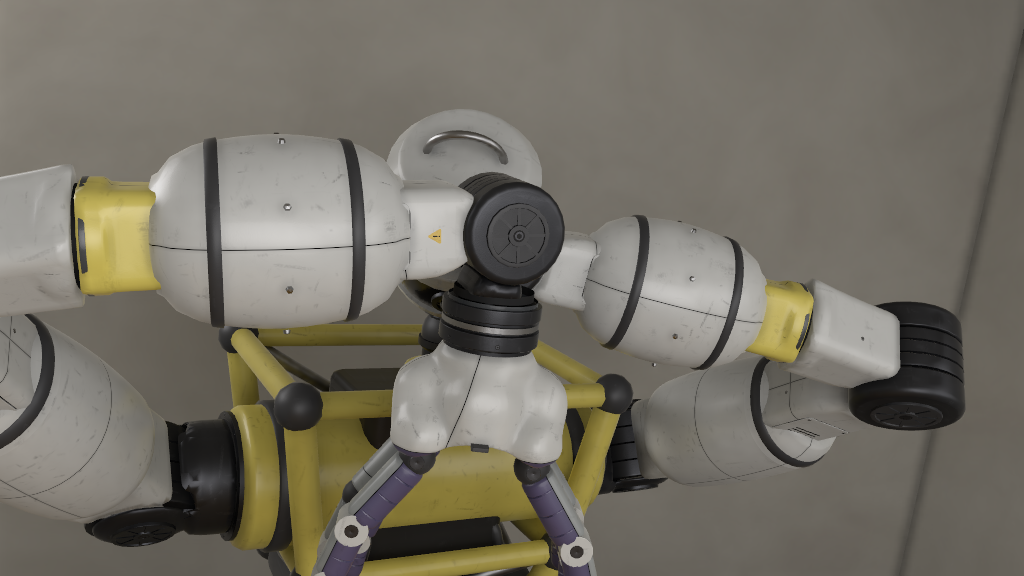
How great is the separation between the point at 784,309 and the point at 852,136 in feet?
5.66

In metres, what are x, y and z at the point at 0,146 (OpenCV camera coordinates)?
(-1.036, -0.286, 1.931)

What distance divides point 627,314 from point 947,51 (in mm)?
2042

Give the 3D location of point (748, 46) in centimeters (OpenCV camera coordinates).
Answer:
(58.8, -60.1, 237.3)

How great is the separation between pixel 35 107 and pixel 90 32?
0.19m

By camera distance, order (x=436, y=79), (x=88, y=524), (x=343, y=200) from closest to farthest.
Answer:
(x=343, y=200) < (x=88, y=524) < (x=436, y=79)

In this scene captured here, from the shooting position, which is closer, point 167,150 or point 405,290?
point 405,290

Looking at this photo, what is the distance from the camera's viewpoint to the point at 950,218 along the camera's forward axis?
105.30 inches

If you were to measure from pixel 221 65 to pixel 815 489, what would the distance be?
1963mm

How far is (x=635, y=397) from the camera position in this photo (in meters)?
2.50

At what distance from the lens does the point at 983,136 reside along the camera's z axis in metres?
2.65

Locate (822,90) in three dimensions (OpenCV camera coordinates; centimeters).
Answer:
(80.2, -51.0, 246.2)

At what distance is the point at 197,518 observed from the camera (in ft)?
3.63

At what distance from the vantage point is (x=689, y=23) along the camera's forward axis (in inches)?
91.05

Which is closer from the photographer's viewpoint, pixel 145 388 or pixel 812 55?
pixel 145 388

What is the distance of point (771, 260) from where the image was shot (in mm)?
2531

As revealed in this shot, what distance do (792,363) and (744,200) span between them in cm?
153.2

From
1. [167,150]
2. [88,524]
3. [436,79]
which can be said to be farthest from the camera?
[436,79]

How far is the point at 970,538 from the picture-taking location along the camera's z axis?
2663 mm

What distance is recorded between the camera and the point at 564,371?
1.35 meters

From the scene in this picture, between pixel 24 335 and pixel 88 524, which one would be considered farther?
pixel 88 524

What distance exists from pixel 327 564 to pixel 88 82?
151.2 cm

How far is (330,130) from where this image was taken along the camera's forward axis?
2117 millimetres
